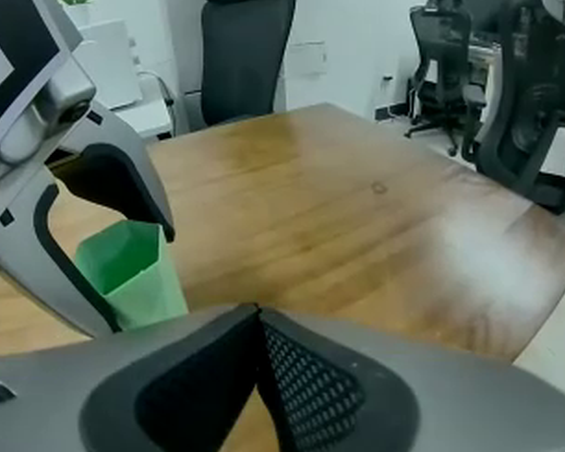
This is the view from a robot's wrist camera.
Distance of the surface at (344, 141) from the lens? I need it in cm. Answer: 47.8 cm
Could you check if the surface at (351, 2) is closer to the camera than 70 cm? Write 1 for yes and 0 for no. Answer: 0
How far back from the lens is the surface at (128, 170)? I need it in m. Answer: 0.160 m
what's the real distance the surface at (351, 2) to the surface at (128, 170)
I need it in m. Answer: 2.024 m
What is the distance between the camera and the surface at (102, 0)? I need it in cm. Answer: 98.7 cm
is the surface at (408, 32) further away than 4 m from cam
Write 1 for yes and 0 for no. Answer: 0
